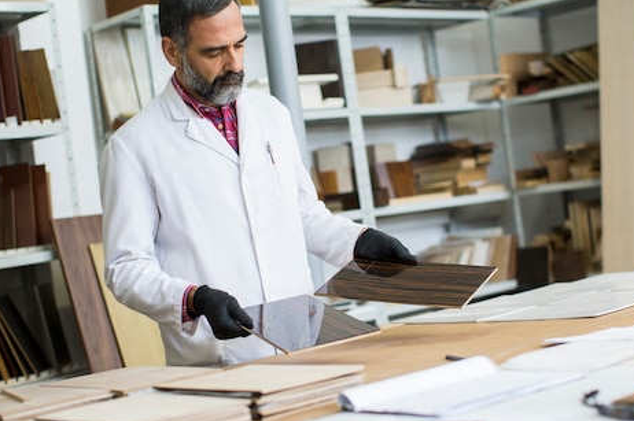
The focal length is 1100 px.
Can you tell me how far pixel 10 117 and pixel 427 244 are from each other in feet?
8.02

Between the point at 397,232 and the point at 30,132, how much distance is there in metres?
2.16

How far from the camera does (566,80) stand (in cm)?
528

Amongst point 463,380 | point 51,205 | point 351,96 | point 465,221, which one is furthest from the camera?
point 465,221

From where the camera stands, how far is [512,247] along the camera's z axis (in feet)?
17.7

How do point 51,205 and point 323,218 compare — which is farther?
point 51,205

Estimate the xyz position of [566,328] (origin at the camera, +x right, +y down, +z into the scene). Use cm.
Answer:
(47, 22, 207)

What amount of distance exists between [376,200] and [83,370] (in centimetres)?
158

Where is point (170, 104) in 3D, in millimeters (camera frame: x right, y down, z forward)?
(-352, -255, 2655)

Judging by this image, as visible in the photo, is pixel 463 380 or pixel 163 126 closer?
pixel 463 380

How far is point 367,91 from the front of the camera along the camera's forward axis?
5.12 m

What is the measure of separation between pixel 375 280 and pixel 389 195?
277 centimetres

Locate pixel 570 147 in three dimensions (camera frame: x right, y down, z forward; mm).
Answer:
(1213, -302, 5243)

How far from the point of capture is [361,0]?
5497 millimetres

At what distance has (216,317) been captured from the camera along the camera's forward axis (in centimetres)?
213

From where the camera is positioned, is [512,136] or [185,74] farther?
[512,136]

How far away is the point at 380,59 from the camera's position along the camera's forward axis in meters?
5.20

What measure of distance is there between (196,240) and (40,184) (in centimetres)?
166

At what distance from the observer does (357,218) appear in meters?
4.92

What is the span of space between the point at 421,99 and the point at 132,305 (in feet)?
10.7

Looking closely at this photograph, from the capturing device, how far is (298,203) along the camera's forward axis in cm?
273

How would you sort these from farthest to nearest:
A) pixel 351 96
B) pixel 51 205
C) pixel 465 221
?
pixel 465 221 → pixel 351 96 → pixel 51 205

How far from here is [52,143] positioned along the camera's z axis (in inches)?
174
